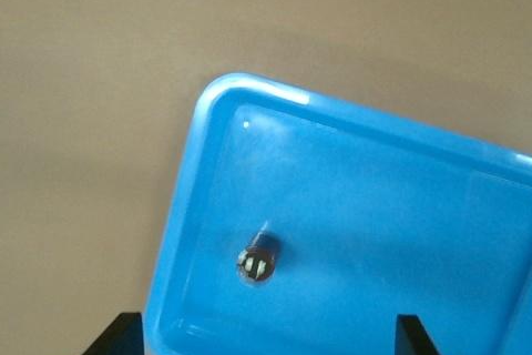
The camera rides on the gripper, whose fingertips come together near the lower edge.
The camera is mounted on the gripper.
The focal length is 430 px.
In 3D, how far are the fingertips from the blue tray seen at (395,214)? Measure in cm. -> 22.8 cm
